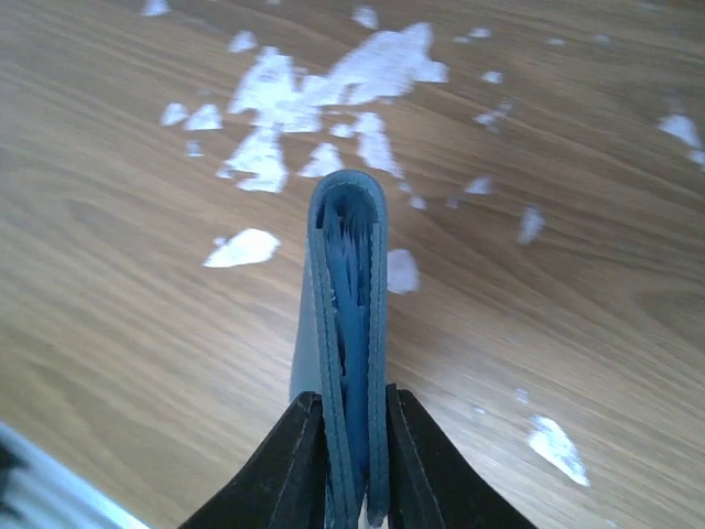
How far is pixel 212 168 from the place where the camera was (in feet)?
0.66

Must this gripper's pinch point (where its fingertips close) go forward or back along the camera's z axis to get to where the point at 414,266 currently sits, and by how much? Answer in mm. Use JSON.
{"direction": "forward", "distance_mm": 81}

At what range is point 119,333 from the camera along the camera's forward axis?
219 millimetres

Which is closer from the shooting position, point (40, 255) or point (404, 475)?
point (404, 475)

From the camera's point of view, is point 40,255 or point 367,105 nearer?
point 367,105

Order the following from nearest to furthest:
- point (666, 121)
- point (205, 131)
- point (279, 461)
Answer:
point (279, 461) < point (666, 121) < point (205, 131)

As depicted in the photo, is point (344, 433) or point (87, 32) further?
point (87, 32)

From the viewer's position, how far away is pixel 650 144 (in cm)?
15.3

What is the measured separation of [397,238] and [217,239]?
0.08m

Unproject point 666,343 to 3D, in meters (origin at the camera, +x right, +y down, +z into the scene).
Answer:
(0.113, 0.028, 0.154)

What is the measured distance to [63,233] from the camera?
0.23 m

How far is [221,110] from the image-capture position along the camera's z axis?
0.20m

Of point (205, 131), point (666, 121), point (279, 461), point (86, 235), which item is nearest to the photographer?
point (279, 461)

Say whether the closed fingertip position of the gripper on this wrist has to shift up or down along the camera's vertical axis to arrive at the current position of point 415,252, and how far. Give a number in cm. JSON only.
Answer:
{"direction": "up", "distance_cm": 3.8}

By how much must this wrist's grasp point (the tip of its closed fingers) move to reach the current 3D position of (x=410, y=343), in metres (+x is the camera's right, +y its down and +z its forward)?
(0.023, -0.001, 0.083)

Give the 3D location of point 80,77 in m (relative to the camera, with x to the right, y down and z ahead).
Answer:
(-0.139, -0.096, 0.218)

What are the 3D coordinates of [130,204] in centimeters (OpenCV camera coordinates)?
(-11.1, -3.1, 21.3)

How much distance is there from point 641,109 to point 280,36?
0.15m

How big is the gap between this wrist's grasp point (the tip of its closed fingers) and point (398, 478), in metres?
0.02

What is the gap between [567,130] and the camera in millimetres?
160

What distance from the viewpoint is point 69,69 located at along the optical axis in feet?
0.72

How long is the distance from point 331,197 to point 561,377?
0.12 metres

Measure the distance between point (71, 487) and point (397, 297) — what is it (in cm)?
21.0

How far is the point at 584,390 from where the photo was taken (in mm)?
162

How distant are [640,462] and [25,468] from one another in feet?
1.00

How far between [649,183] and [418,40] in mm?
103

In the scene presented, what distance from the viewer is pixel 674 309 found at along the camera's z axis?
6.03 inches
